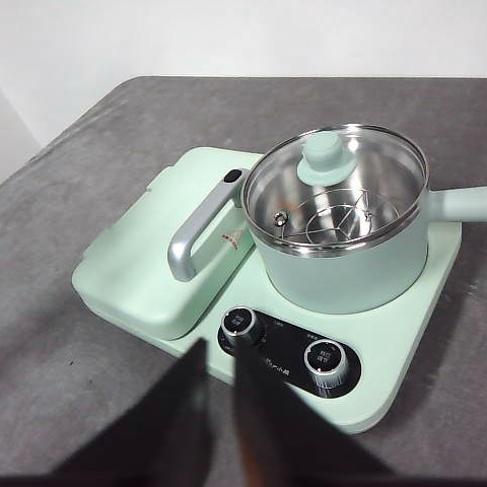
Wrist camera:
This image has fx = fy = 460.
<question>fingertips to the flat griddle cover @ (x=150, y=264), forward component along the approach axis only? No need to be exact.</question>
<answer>~0.33 m.</answer>
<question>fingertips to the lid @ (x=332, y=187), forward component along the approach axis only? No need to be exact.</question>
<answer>~0.27 m.</answer>
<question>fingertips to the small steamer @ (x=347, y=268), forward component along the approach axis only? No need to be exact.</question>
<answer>~0.22 m.</answer>
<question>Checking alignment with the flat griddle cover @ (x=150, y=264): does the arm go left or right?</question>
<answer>Left.</answer>
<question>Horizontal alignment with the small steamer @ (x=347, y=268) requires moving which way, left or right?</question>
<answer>Right.</answer>
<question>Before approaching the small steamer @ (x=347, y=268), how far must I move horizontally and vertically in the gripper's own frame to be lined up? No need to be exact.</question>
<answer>Right 0.10 m; down 0.08 m.</answer>
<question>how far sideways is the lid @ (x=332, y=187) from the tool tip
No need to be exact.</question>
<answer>Right 0.10 m.</answer>
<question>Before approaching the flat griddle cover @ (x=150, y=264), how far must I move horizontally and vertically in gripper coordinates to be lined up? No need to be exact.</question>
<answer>Left 0.07 m; down 0.12 m.</answer>
